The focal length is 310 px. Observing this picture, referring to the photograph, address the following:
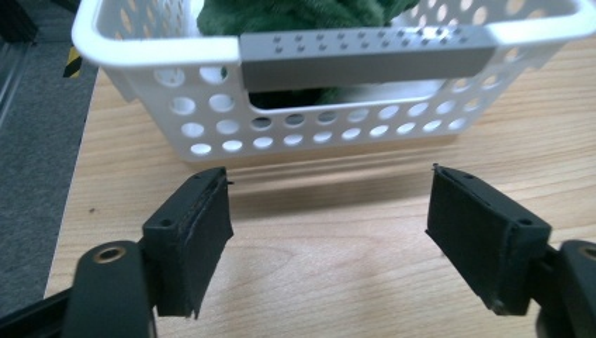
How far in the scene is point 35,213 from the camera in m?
0.77

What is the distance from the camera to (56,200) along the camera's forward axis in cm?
78.6

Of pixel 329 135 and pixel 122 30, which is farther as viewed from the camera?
pixel 329 135

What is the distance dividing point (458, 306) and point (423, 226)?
0.118ft

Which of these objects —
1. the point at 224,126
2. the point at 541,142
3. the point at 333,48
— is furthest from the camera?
the point at 541,142

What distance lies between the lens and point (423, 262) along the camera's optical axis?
0.14m

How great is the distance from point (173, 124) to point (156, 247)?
0.07 meters

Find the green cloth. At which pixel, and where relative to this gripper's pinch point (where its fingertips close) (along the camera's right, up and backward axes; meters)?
[295, 14], offset (-0.011, 0.081, -0.031)

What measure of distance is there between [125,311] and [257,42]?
0.07 meters

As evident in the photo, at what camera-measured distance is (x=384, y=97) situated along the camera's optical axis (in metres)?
0.18

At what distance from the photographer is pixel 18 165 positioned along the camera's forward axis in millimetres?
835

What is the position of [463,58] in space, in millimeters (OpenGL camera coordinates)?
(53, 36, -98)

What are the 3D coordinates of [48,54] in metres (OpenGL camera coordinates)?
(-0.876, 0.403, -1.061)

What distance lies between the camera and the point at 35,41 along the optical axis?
42.97 inches

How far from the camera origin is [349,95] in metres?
0.18

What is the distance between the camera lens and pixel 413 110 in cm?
14.0

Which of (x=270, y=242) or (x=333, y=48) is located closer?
(x=333, y=48)

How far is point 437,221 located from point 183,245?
0.07m
